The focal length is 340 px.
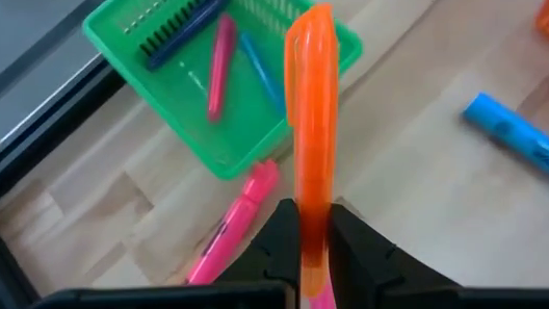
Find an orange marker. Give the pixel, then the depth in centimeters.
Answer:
(311, 147), 9.2 centimeters

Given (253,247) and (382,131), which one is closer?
(253,247)

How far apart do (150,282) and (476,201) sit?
22.2cm

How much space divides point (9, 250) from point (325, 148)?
27.5cm

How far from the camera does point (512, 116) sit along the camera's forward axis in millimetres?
202

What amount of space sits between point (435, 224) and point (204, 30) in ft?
0.73

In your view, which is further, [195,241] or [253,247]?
[195,241]

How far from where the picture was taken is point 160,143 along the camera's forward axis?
25.5 cm

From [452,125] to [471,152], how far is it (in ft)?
0.07

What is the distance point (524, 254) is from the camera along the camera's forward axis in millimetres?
197

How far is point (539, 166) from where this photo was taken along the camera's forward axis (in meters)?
0.21

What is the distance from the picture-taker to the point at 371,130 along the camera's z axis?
230 mm

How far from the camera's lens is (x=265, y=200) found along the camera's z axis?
0.23 m

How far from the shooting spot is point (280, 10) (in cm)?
23.0

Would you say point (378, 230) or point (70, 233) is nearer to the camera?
point (378, 230)

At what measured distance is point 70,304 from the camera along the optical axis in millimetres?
36

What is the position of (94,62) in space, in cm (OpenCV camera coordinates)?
(-13.7, -7.0, 26.1)

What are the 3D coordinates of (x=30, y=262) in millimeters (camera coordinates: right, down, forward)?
(-178, 79, 248)
